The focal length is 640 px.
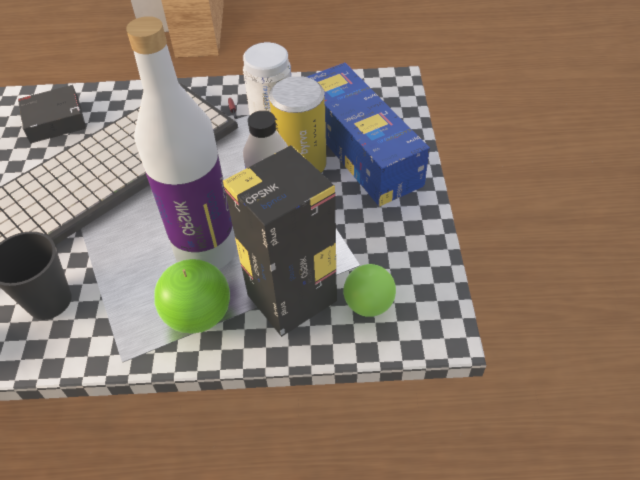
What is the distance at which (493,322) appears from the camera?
5.451ft

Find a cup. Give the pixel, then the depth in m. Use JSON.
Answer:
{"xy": [25, 264], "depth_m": 0.706}

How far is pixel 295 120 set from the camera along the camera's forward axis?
74.7cm

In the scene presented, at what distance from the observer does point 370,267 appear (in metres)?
0.675

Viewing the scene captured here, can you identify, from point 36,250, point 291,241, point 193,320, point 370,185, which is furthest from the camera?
point 370,185

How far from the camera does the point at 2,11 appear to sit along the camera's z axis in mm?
2673

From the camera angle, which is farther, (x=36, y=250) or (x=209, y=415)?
(x=209, y=415)

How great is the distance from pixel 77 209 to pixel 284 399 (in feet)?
2.932

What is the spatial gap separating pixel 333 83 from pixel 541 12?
6.678 ft

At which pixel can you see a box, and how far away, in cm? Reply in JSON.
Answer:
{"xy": [371, 137], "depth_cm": 78.1}

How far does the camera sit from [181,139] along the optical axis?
592 mm

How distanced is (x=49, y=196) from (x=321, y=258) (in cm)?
39.2

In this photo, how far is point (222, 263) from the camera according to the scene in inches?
29.23

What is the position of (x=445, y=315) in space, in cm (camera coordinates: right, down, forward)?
(13.8, 8.3, 69.9)

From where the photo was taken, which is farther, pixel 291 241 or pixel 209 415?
pixel 209 415

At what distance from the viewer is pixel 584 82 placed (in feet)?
7.433

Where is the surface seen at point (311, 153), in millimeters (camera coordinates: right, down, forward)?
(-11, -108, 793)

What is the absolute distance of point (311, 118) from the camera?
75.1 centimetres

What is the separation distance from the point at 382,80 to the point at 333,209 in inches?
17.14
